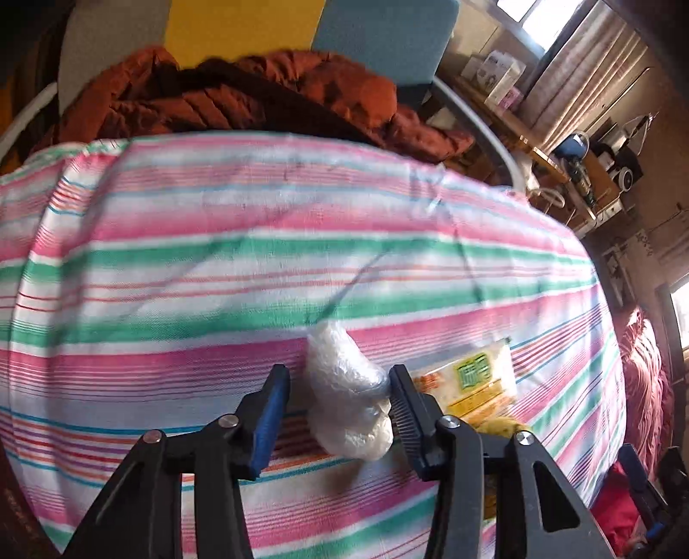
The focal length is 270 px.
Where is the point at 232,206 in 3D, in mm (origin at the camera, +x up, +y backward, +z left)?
(62, -157, 70)

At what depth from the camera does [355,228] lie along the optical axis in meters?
0.183

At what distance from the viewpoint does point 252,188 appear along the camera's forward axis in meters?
0.168

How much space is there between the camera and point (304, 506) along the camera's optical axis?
0.104 m

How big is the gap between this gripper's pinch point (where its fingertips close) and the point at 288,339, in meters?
0.031

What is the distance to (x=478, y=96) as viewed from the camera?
0.607 metres

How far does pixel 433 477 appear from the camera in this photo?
0.200ft

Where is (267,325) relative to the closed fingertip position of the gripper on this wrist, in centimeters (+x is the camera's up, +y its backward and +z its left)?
(2.1, -0.6, 3.7)

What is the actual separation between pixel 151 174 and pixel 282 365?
0.171 meters

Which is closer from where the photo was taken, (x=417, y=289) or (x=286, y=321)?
(x=286, y=321)

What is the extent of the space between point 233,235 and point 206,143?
0.351ft

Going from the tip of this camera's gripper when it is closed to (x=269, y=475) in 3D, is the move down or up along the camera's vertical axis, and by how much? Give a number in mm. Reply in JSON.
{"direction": "down", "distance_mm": 51}

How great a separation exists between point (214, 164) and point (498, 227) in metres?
0.298

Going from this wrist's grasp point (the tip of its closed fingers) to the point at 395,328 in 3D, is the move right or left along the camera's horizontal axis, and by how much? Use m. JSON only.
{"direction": "right", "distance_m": 0.036}

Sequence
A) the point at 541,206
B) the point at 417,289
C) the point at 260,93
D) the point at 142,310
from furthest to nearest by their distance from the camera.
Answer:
the point at 541,206 → the point at 260,93 → the point at 417,289 → the point at 142,310

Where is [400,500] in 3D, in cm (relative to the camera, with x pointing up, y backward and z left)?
(-11.8, -12.0, -3.6)

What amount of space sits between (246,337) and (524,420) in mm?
233

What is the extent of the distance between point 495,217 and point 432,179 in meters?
0.095

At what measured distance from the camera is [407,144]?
11.20 inches

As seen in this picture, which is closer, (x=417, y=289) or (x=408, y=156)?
(x=417, y=289)

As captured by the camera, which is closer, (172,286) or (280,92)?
(172,286)

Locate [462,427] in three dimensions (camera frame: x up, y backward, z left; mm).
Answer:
(-40, -69, -38)

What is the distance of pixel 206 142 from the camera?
0.571 feet

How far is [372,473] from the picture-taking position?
0.123 meters

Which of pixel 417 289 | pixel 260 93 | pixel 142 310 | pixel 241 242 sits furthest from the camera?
pixel 260 93

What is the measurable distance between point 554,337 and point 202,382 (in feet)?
1.116

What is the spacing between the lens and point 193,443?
2.60 inches
